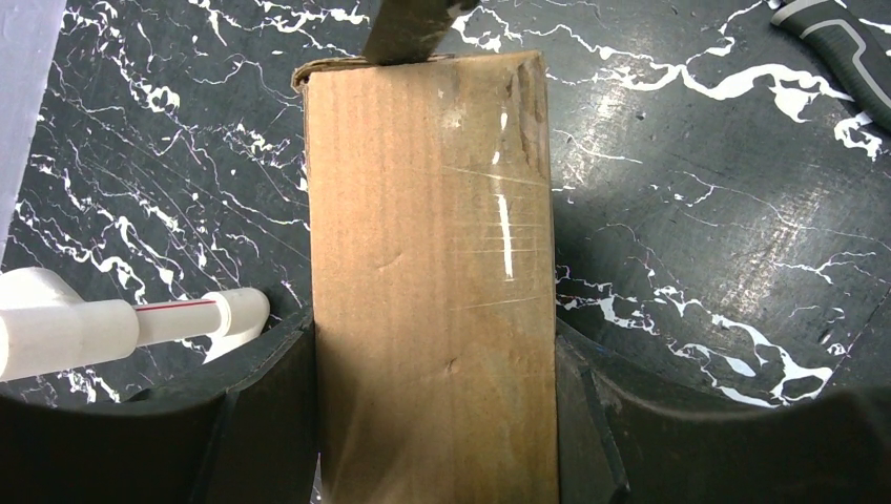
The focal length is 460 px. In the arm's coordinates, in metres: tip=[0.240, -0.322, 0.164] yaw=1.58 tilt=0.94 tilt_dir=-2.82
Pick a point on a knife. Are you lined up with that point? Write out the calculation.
Knife: at (821, 34)
Where the gripper would land if lowered straight down: (429, 310)
Error right in the picture ≈ 0.147 m
Error up in the picture ≈ 0.126 m
Picture right, in the arm's axes = (cos(yaw), sin(yaw)) = (cos(1.58), sin(1.58)) = (-0.009, 1.000)
Picture up, in the arm's axes = (-sin(yaw), cos(yaw)) = (-1.000, -0.009)
Move = error right × picture right + error up × picture up = 0.147 × (-0.009, 1.000) + 0.126 × (-1.000, -0.009) = (-0.127, 0.146) m
New position = tip + move = (0.240, -0.322) + (-0.127, 0.146) = (0.113, -0.176) m
Length of the move = √((-0.127)² + 0.146²) = 0.194 m
Lined up (within 0.02 m)? 0.194 ≥ 0.02, so no
